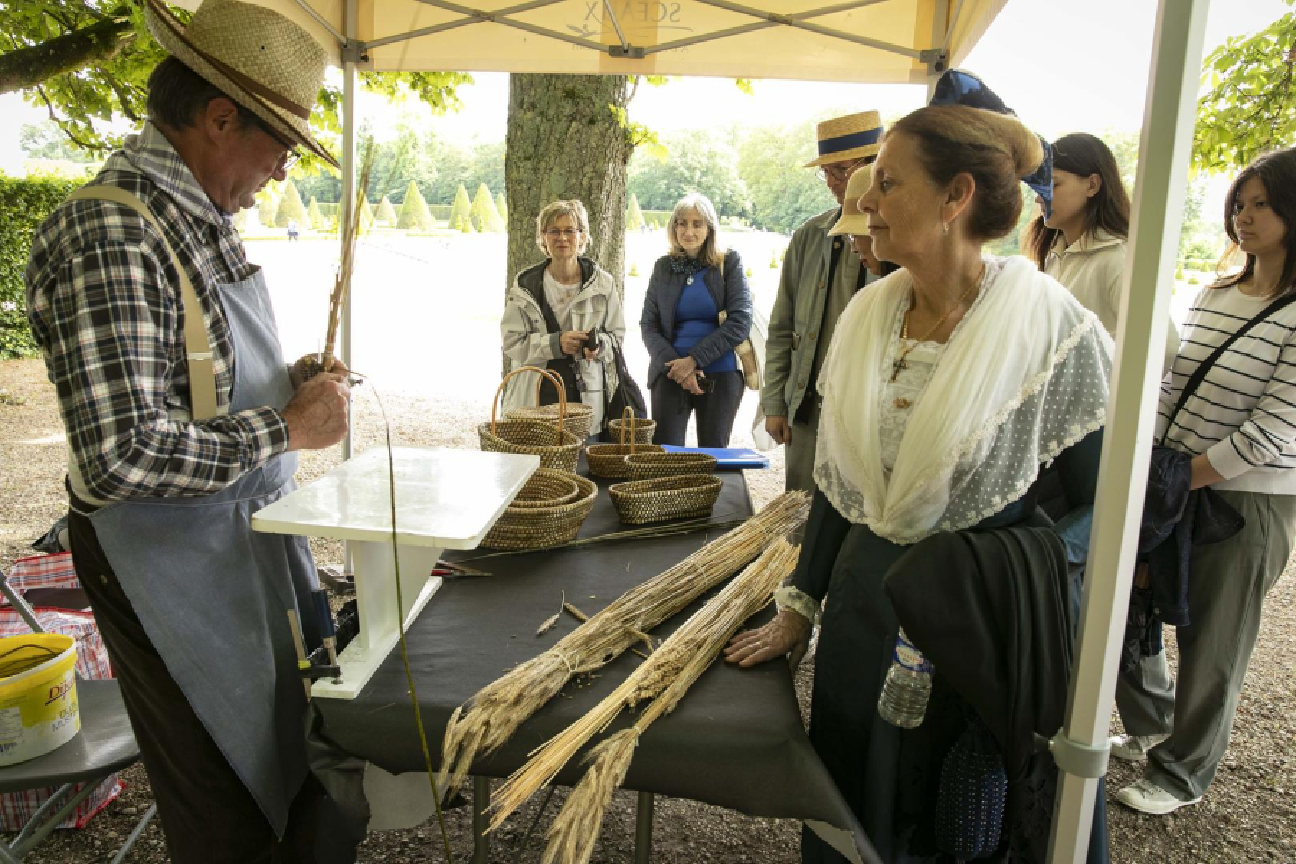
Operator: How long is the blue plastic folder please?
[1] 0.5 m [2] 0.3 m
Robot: [2]
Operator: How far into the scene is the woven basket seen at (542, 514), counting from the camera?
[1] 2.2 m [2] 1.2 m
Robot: [1]
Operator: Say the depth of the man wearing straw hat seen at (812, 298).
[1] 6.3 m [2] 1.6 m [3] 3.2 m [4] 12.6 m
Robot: [3]
